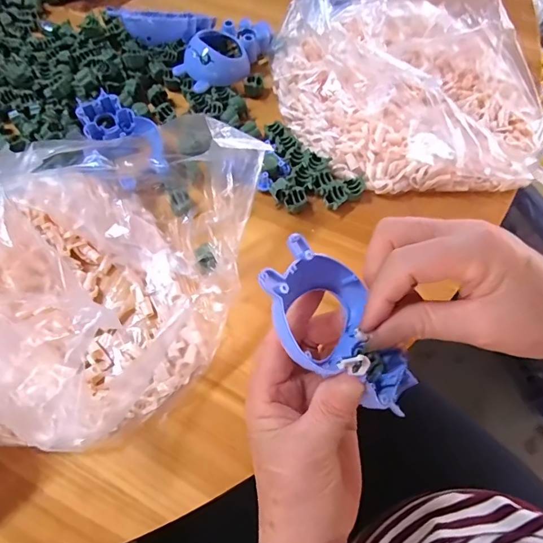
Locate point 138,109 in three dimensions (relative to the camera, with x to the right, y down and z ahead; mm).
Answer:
(-117, -142, 369)

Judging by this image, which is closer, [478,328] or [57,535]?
[478,328]

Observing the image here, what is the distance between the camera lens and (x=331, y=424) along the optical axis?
0.202 metres

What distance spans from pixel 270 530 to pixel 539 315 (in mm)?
168

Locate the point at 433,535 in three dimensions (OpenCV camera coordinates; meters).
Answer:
(0.122, 0.198, 0.315)

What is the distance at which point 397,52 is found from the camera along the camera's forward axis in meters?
0.381

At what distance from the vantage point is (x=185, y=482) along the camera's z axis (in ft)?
0.830

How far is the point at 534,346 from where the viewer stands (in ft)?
0.646

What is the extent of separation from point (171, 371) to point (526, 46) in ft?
1.550

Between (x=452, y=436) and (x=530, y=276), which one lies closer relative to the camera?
(x=530, y=276)

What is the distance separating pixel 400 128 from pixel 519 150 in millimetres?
97

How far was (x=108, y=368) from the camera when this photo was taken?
0.933ft

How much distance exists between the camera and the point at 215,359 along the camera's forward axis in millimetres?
286

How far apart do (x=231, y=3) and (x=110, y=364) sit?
1.320 feet

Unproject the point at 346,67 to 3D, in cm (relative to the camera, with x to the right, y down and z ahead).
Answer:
(6.3, -17.2, 35.3)

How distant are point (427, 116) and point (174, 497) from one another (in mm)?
327

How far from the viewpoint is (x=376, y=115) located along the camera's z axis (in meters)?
0.338

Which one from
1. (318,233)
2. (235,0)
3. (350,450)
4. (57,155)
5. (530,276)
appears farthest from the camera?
(235,0)

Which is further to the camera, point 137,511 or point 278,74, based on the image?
point 278,74

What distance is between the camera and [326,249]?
1.062ft

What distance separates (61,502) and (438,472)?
387 millimetres

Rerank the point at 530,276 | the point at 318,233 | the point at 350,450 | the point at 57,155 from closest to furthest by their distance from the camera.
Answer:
the point at 530,276 < the point at 350,450 < the point at 57,155 < the point at 318,233

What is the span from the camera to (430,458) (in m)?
0.471
